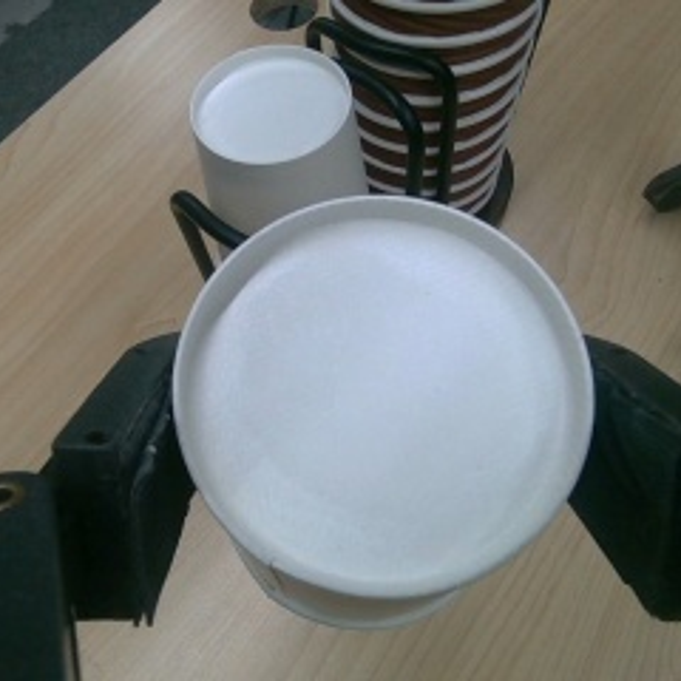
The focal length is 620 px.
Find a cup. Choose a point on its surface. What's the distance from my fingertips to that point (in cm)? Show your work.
Where the fingertips would meet: at (363, 376), depth ~ 11.2 cm
Cup: at (270, 109), depth ~ 19.9 cm
Forward = object depth - fingertip depth = 19.9 - 11.2 = 8.7 cm
Right of the fingertips ~ -2.1 cm
Down from the fingertips ~ -8.1 cm
Distance = sqrt(forward**2 + right**2 + down**2) = sqrt(8.7**2 + (-2.1)**2 + (-8.1)**2) = 12.1 cm
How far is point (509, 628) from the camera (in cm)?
25.7
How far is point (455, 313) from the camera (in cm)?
8.6
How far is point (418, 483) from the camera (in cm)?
7.7
